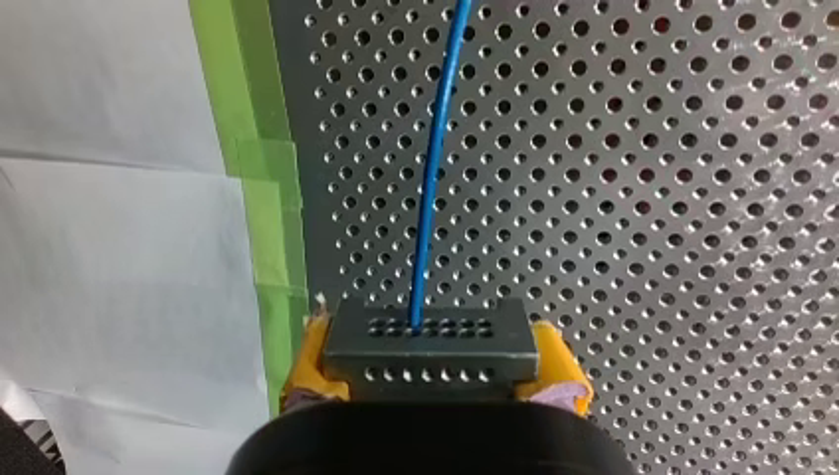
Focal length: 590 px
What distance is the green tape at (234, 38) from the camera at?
35.7 centimeters
